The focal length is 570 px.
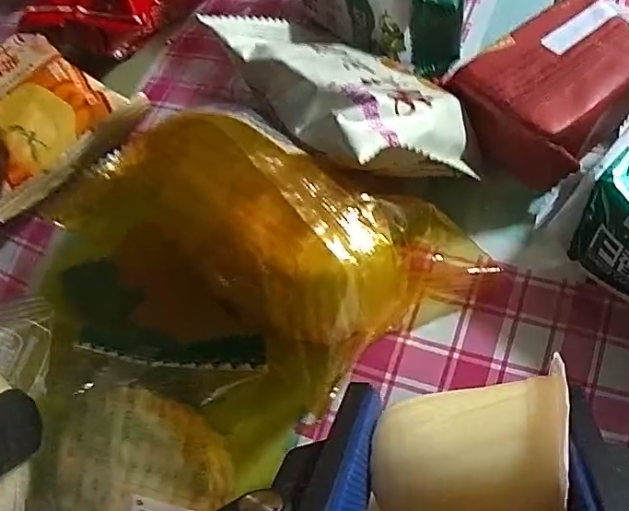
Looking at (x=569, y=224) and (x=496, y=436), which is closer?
(x=496, y=436)

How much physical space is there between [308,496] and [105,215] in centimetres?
11.4

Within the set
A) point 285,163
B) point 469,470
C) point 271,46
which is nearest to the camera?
point 469,470

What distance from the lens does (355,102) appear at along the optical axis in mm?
136

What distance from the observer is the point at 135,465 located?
130 millimetres

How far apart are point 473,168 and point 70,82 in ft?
0.49

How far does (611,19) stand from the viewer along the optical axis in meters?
0.15

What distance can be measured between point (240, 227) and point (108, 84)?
5.62 inches

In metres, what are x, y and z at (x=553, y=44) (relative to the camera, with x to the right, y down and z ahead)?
(0.072, -0.067, 0.156)

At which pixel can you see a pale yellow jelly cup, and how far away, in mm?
[476, 467], 88 mm

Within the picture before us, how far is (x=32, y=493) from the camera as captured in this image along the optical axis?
142 millimetres

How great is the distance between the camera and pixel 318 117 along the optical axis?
5.49 inches

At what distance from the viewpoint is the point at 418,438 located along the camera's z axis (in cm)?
9.5

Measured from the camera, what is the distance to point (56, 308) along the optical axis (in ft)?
0.61

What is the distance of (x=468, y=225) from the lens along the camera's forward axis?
164 millimetres

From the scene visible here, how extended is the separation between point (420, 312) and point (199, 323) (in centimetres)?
6.7

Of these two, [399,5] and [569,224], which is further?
[399,5]

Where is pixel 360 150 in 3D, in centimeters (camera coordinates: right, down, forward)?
(1.0, -2.4, 12.6)
